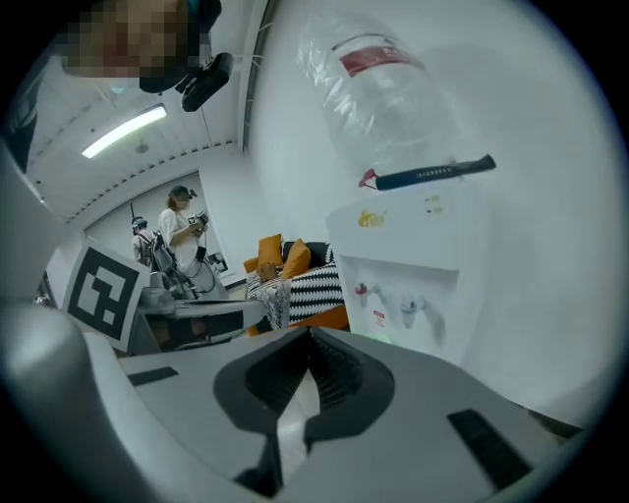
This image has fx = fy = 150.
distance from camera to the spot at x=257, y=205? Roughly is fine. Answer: From the viewpoint of this photo, the spot at x=257, y=205 is 267 centimeters away.
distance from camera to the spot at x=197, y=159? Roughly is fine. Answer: From the viewpoint of this photo, the spot at x=197, y=159 is 218 centimeters away.
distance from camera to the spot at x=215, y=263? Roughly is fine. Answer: From the viewpoint of this photo, the spot at x=215, y=263 is 265 centimeters away.
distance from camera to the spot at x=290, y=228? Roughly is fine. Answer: From the viewpoint of this photo, the spot at x=290, y=228 is 166 centimeters away.
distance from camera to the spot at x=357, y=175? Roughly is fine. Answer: From the viewpoint of this photo, the spot at x=357, y=175 is 30 centimeters away.
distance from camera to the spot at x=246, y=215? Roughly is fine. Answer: From the viewpoint of this photo, the spot at x=246, y=215 is 262 centimeters away.
